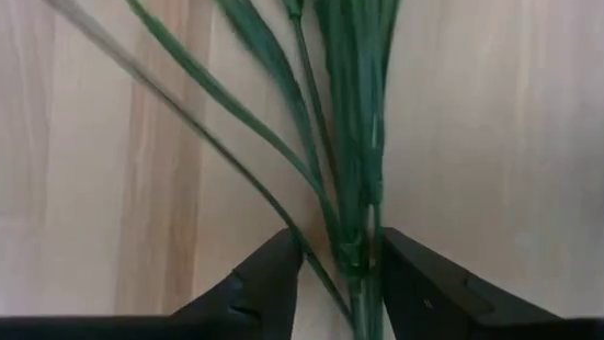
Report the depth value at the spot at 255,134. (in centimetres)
10.4 centimetres

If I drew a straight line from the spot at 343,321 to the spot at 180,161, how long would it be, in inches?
2.7 inches

